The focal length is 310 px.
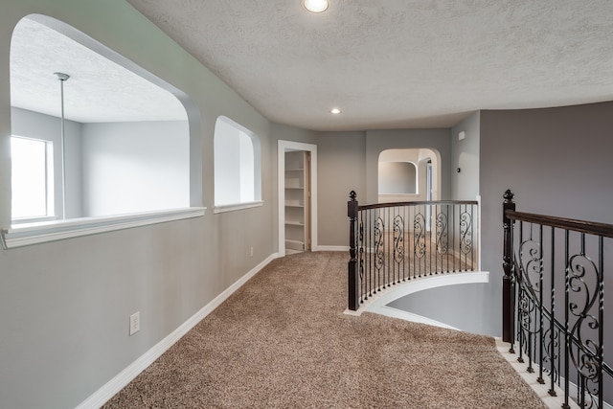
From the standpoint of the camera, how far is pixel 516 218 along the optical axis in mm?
2074

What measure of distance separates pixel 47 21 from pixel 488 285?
5.19 m

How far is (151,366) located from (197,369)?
0.32 m

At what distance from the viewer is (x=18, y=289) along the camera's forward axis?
126 cm

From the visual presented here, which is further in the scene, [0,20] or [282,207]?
[282,207]

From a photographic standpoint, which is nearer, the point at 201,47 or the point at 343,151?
the point at 201,47

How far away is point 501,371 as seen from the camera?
192 cm

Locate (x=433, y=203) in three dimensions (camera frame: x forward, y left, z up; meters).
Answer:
(4.11, -1.68, 0.01)

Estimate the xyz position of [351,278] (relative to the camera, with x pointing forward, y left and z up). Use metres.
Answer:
(2.92, -0.43, -0.69)

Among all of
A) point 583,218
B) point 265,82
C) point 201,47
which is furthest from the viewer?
point 583,218

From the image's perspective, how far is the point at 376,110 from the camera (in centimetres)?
438

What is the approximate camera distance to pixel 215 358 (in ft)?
6.90

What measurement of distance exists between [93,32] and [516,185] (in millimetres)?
4941

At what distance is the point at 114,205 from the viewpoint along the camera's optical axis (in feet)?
17.6

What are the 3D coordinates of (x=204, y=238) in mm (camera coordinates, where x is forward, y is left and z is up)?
(2826, 929, -305)

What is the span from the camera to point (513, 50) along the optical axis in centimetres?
249

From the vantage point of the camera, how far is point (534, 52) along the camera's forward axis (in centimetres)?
252

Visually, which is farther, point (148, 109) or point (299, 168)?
point (299, 168)

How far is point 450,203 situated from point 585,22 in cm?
241

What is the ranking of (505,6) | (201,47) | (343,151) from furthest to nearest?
(343,151) → (201,47) → (505,6)

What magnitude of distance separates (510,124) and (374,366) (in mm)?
4028

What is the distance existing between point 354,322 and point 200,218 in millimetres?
1618

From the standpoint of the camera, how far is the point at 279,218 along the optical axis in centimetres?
529
